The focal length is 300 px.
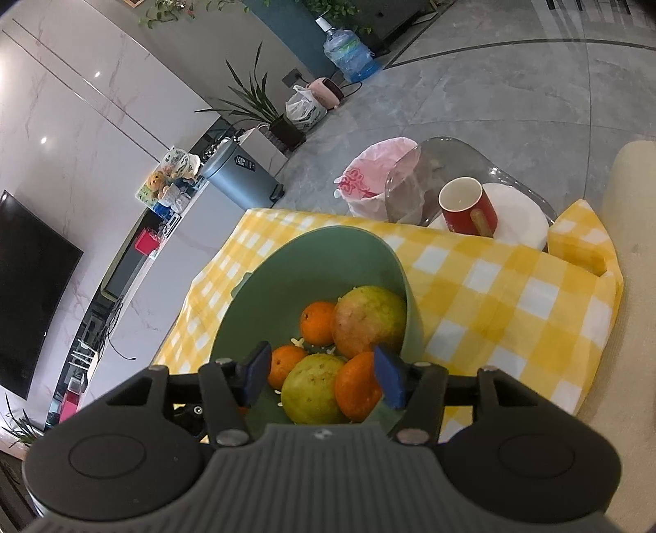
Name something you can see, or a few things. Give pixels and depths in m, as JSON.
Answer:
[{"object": "yellow-green pear", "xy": [315, 388], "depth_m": 0.206}, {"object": "red mug", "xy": [468, 207], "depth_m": 0.446}, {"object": "pink-lined bin", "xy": [373, 180], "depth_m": 0.822}, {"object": "reddish-green fruit", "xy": [369, 315], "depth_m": 0.214}]

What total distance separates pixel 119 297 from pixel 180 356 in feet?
5.086

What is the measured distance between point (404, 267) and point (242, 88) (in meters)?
1.885

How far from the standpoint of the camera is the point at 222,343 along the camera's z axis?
0.280 metres

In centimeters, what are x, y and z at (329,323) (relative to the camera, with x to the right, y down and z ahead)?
(0.6, 4.3, 27.4)

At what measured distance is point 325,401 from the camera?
20.1 centimetres

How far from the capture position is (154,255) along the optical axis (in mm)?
1542

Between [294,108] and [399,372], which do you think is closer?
[399,372]

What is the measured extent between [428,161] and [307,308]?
47.4cm

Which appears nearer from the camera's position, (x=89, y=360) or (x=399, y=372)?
(x=399, y=372)

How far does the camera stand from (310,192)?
56.13 inches

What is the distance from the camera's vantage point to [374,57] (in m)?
1.934

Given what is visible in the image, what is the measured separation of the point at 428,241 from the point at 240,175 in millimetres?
1342

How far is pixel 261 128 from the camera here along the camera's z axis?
177.4cm

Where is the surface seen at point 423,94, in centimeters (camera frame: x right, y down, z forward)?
(49.6, -89.6, 127.8)

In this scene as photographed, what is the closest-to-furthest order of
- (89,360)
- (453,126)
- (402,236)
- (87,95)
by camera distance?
(402,236), (453,126), (87,95), (89,360)

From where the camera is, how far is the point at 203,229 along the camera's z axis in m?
1.606

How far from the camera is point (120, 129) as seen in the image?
137.7 centimetres
